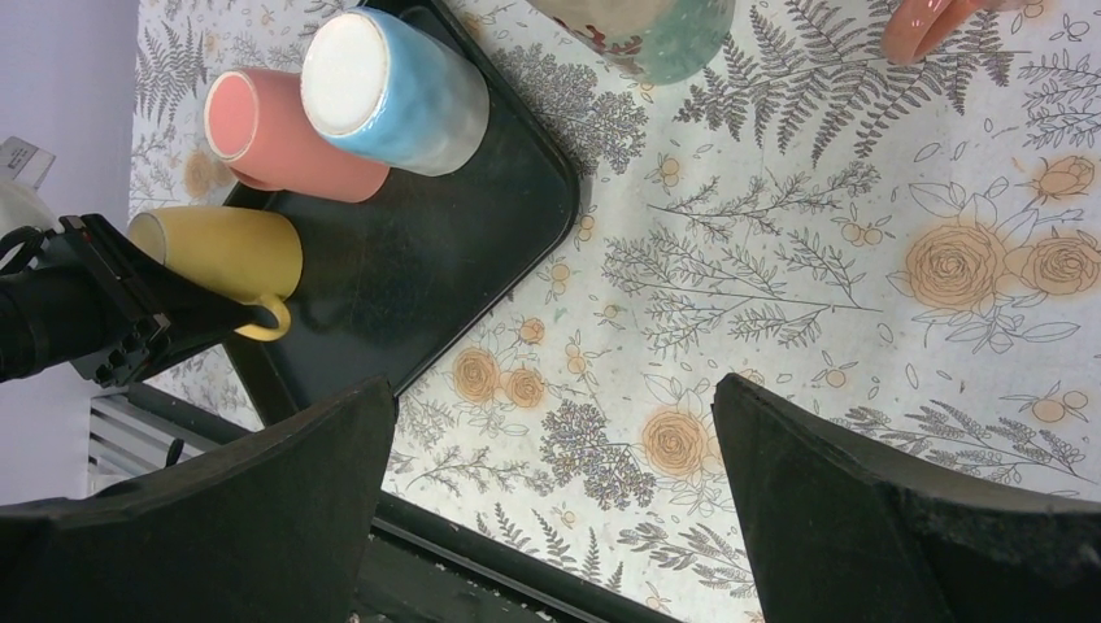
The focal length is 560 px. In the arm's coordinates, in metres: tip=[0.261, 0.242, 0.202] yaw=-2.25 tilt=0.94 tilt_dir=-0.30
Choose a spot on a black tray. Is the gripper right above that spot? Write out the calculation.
Black tray: at (418, 256)
Going straight down, the gripper lands at: (714, 339)
Offset right in the picture ≈ -0.215 m
Offset up in the picture ≈ 0.058 m
Picture right, in the arm's axes = (cos(yaw), sin(yaw)) = (cos(-2.25), sin(-2.25)) = (-0.628, -0.778)
Picture up, in the arm's axes = (-sin(yaw), cos(yaw)) = (0.778, -0.628)
Move = offset right * picture right + offset up * picture up = -0.215 * (-0.628, -0.778) + 0.058 * (0.778, -0.628) = (0.180, 0.131) m
Goal = tip + move = (0.261, 0.242) + (0.180, 0.131) = (0.441, 0.373) m
Length of the move = sqrt(0.180^2 + 0.131^2) = 0.223 m
Lined up (within 0.02 m)? 0.223 >= 0.02, so no
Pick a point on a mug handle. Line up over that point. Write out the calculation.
Mug handle: at (269, 301)
Going straight down, the gripper lands at: (714, 339)
Offset right in the picture ≈ -0.347 m
Offset up in the picture ≈ 0.025 m
Picture right, in the arm's axes = (cos(yaw), sin(yaw)) = (cos(-2.25), sin(-2.25)) = (-0.628, -0.778)
Picture up, in the arm's axes = (-sin(yaw), cos(yaw)) = (0.778, -0.628)
Move = offset right * picture right + offset up * picture up = -0.347 * (-0.628, -0.778) + 0.025 * (0.778, -0.628) = (0.237, 0.254) m
Goal = tip + move = (0.261, 0.242) + (0.237, 0.254) = (0.498, 0.496) m
Length of the move = sqrt(0.237^2 + 0.254^2) = 0.347 m
Lined up to begin with (within 0.02 m)? 0.347 >= 0.02, so no
